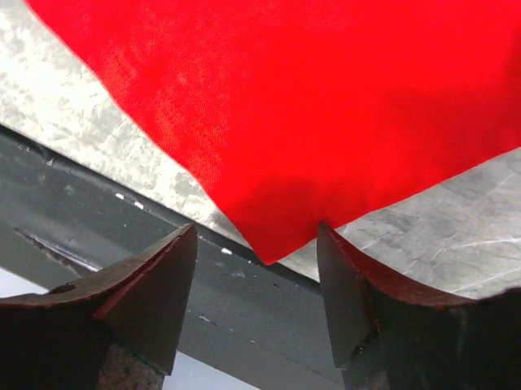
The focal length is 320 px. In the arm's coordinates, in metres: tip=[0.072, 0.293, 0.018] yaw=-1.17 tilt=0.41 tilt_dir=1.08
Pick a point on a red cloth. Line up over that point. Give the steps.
Red cloth: at (310, 111)
Where the gripper would land: (259, 225)
Error right in the picture ≈ 0.020 m
Error up in the picture ≈ 0.058 m
Picture right, in the arm's axes = (cos(yaw), sin(yaw)) = (cos(-1.17), sin(-1.17)) = (0.390, -0.921)
Picture up, in the arm's axes = (-sin(yaw), cos(yaw)) = (0.921, 0.390)
Move = error right · picture right + error up · picture up = 0.020 · (0.390, -0.921) + 0.058 · (0.921, 0.390) = (0.061, 0.004) m
New position = tip + move = (0.072, 0.293) + (0.061, 0.004) = (0.133, 0.297) m
Length of the move = √(0.061² + 0.004²) = 0.061 m
Lined up before the move (within 0.02 m)? 0.061 ≥ 0.02, so no
